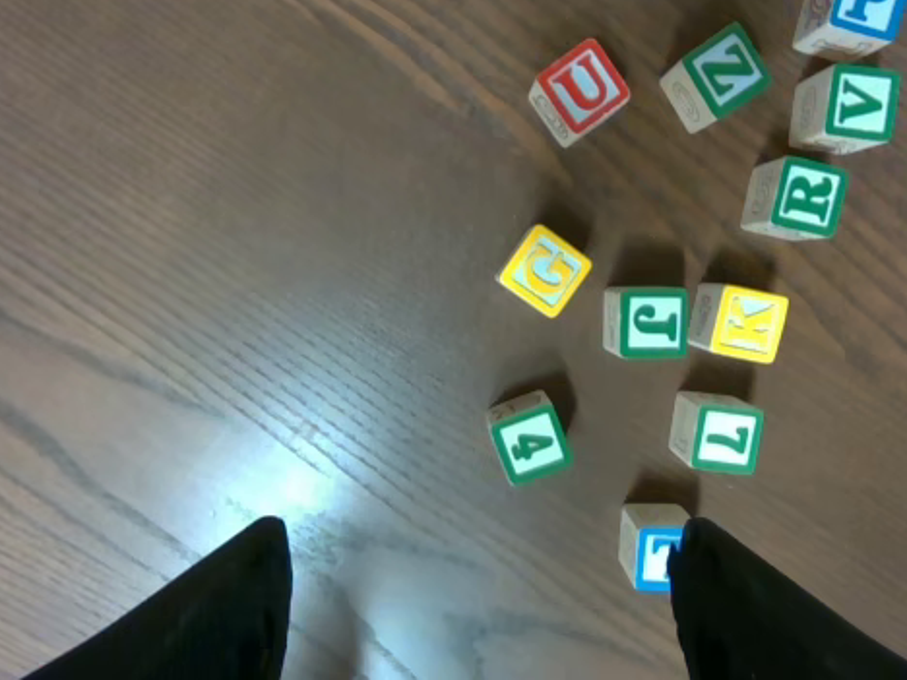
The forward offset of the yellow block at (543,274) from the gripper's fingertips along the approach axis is 18.1 centimetres.
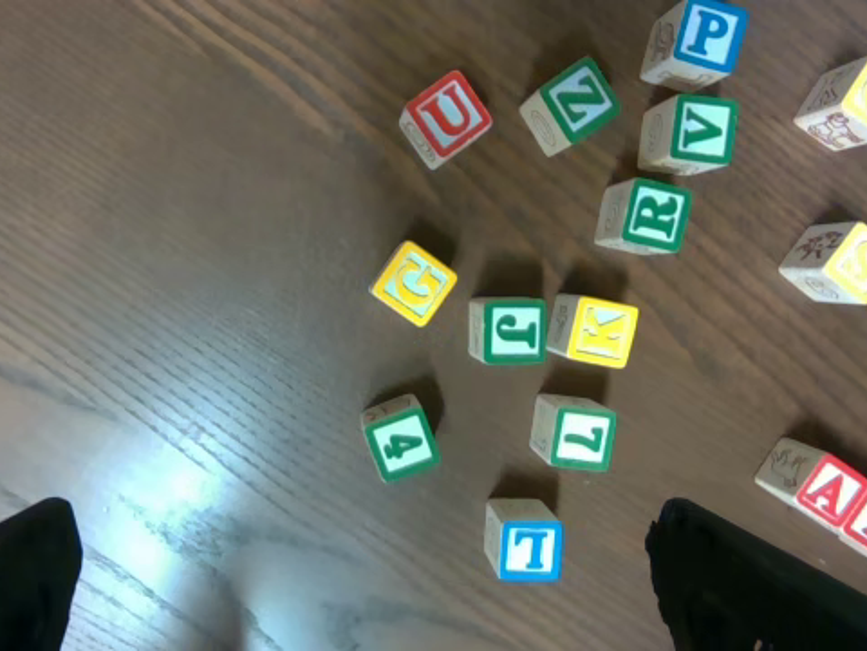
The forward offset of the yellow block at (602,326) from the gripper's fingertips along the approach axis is 17.7 centimetres.
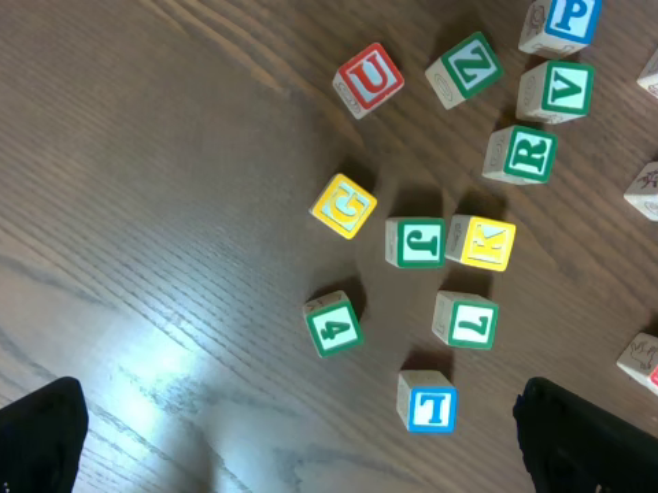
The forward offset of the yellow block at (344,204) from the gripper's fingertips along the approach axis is 18.1 centimetres.
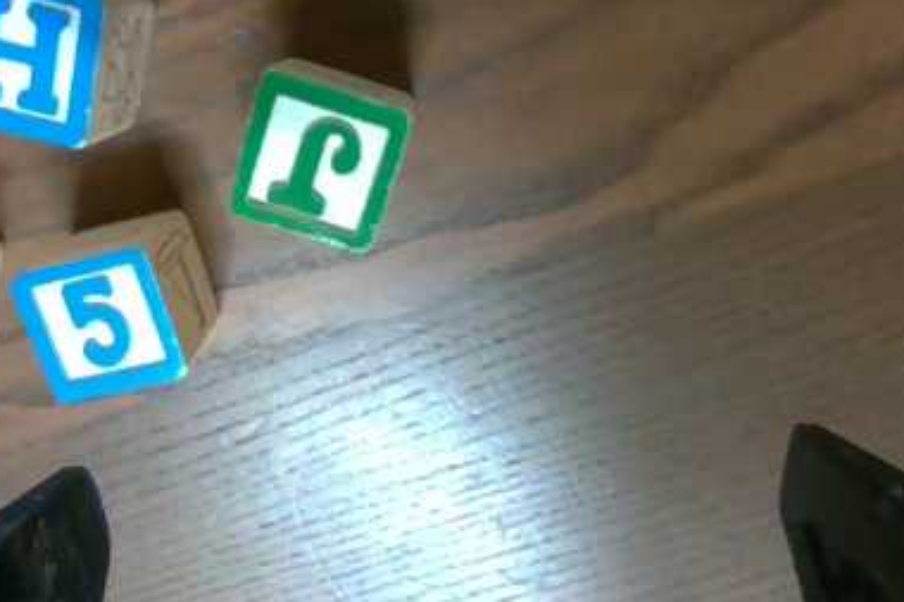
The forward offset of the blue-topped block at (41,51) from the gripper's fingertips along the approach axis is 7.3 centimetres.
